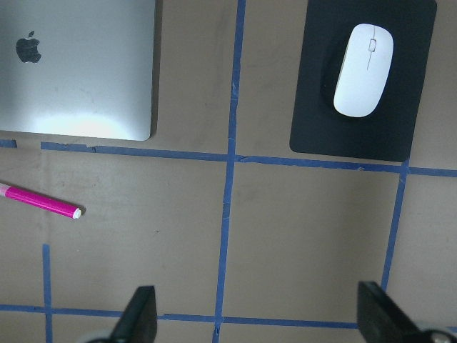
How far to the left or right of where the gripper is pointing is the notebook at (76, 57)? Answer in a sentence. Relative to the jaws, the side-to-side position of the notebook at (76, 57) is 20.3 cm left.
Where does the notebook at (76, 57) lie vertically with respect to the gripper's line of approach, according to the wrist camera? Answer in a sentence. The up/down offset of the notebook at (76, 57) from the tool axis, in the gripper's own frame, is 17.0 cm up.
From the tips of the fingers, how far forward along the approach axis is the notebook at (76, 57)? Answer in a sentence. To be level with the notebook at (76, 57), the gripper must still advance 27.2 cm.
